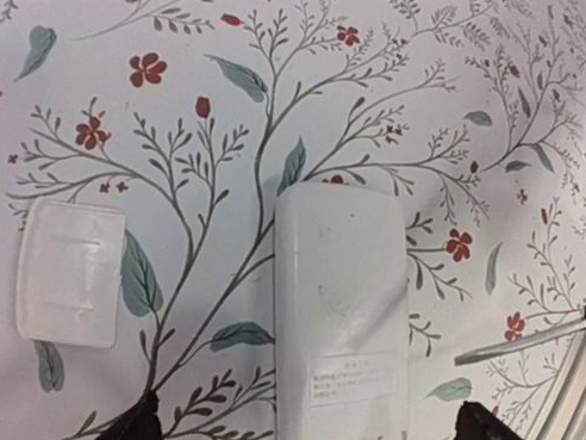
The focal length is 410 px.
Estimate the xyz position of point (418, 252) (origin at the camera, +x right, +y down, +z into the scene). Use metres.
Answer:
(0.059, 0.015, 0.184)

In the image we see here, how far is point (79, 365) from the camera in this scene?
123mm

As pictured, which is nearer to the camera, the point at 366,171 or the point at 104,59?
the point at 104,59

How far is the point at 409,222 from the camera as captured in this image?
0.608 ft

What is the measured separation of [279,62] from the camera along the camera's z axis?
6.96 inches

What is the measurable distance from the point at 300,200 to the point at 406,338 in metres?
0.069

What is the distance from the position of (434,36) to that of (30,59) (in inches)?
8.62

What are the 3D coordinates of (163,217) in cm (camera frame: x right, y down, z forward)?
(-4.8, -0.1, 14.5)

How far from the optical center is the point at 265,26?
0.178m

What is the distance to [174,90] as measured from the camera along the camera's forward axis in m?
0.156

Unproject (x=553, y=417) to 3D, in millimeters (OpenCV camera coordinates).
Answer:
(166, 127, 202)

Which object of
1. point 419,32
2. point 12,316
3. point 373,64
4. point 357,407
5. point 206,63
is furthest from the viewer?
point 419,32

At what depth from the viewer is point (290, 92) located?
0.175 metres

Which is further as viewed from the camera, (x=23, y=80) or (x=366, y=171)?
(x=366, y=171)

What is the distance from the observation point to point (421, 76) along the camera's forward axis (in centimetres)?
21.0

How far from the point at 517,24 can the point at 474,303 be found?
0.237m

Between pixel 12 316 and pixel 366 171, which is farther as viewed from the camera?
pixel 366 171

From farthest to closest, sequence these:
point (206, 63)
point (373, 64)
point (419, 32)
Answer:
point (419, 32)
point (373, 64)
point (206, 63)

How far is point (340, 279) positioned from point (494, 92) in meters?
0.179

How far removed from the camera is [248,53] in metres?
0.172

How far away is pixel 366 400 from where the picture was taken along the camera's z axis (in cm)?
14.1

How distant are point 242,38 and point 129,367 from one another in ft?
0.476
